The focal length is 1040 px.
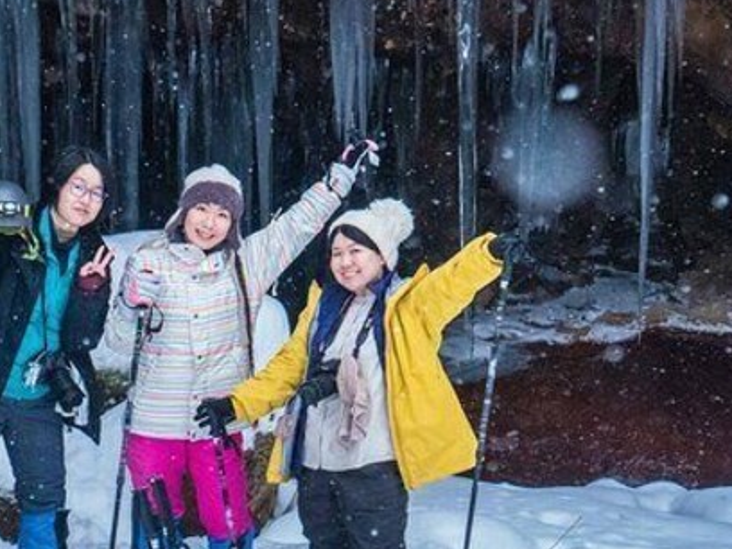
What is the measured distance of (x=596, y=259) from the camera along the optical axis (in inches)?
558

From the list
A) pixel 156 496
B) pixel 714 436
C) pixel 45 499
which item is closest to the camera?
pixel 156 496

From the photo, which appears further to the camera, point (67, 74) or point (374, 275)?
point (67, 74)

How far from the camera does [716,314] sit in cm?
1312

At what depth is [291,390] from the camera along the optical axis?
379 centimetres

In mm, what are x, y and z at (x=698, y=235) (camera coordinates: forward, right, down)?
(13632, 4032, -455)

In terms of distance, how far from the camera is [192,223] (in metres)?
3.85

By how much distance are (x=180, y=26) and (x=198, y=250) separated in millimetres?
8309

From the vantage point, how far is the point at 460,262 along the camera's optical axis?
350cm

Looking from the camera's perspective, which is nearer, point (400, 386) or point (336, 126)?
point (400, 386)

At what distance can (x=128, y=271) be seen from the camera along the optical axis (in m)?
3.92

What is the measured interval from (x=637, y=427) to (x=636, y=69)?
14.8 feet

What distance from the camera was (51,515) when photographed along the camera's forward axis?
12.8 ft

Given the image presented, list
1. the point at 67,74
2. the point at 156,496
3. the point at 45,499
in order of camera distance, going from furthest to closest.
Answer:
the point at 67,74, the point at 45,499, the point at 156,496

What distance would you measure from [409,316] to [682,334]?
9877 mm

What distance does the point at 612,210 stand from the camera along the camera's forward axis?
14.2 metres

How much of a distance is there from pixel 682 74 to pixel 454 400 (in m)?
9.72

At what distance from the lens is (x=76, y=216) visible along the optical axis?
12.6 feet

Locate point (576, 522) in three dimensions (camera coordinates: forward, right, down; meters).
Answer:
(5.25, 1.02, 1.22)

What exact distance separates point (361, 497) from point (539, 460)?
6003mm

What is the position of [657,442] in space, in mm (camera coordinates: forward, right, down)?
(9759, 2571, 1510)

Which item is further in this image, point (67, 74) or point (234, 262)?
point (67, 74)

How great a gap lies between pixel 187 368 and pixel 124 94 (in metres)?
8.63
